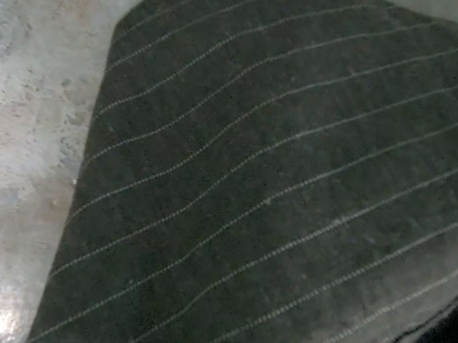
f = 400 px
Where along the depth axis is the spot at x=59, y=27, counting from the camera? 0.134 m
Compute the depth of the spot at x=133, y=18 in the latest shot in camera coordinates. 0.139 m
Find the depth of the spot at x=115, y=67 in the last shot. 0.136 m
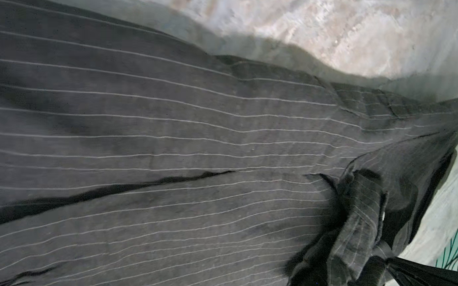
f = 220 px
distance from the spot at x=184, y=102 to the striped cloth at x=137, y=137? 0.041 m
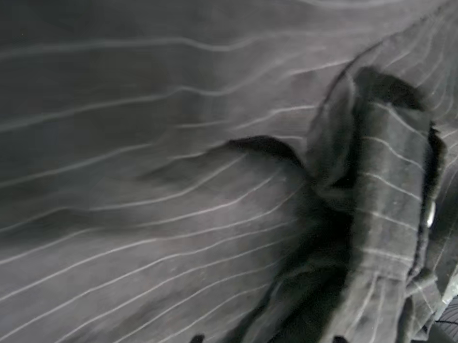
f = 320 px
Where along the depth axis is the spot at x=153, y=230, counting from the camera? 0.107 m
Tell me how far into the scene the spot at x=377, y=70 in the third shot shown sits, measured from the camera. 0.109 m
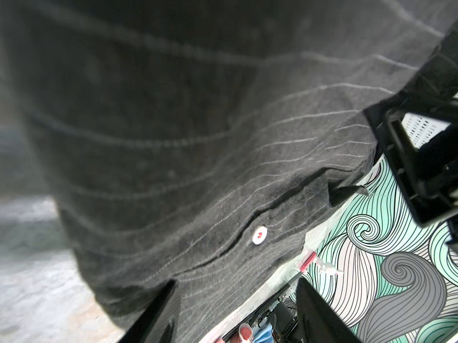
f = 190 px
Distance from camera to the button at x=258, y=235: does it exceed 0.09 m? yes
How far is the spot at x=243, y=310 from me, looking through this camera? 0.368 m
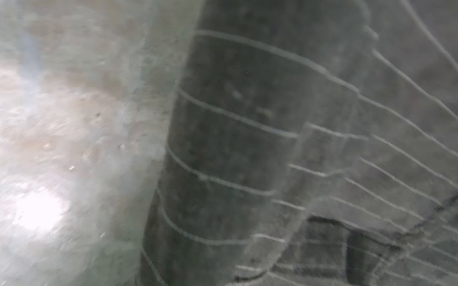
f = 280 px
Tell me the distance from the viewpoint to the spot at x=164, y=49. 0.140 m
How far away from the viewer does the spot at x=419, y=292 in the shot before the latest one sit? 0.573 m
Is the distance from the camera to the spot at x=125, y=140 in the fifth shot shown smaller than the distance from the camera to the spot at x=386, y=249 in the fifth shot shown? yes
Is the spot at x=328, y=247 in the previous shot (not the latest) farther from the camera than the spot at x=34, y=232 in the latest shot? yes
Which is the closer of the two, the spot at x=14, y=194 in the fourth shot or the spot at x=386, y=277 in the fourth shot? the spot at x=14, y=194 in the fourth shot
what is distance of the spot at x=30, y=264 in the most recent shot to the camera 0.146 m
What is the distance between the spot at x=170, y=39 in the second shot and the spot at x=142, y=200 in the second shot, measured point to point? 0.110 m
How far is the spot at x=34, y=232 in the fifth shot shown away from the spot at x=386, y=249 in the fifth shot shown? 0.219 m
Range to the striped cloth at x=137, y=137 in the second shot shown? 0.164 m
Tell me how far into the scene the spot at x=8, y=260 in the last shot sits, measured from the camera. 0.140 m
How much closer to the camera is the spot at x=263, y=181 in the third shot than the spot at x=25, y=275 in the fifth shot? 0.030 m
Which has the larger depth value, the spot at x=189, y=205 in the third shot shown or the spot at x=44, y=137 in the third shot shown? the spot at x=189, y=205 in the third shot shown
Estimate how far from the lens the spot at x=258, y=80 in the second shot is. 0.163 m
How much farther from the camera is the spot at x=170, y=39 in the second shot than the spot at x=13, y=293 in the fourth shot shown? 0.070 m
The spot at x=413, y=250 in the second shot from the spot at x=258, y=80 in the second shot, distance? 0.550 m
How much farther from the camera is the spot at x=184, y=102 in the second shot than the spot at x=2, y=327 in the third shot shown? 0.056 m
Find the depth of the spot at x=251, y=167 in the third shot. 0.112 m
